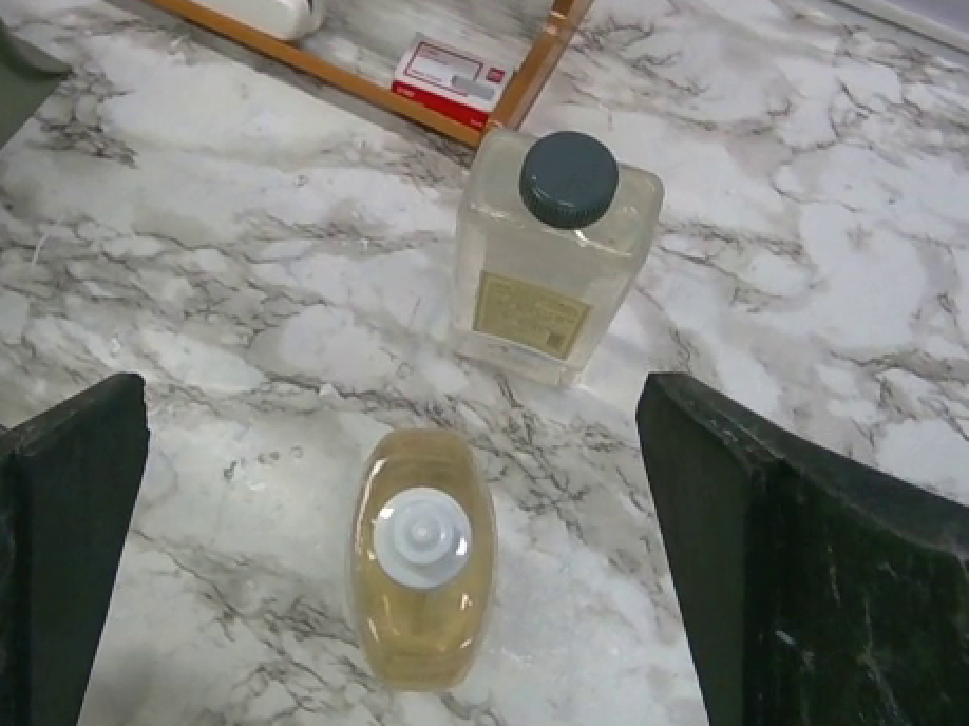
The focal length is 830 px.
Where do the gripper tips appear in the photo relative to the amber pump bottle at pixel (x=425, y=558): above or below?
above
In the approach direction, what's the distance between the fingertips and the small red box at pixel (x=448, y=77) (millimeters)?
approximately 344 millimeters
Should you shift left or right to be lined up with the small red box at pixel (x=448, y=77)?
right
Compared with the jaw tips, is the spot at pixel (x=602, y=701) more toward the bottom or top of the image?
bottom
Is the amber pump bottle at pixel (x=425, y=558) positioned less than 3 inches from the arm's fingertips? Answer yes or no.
no
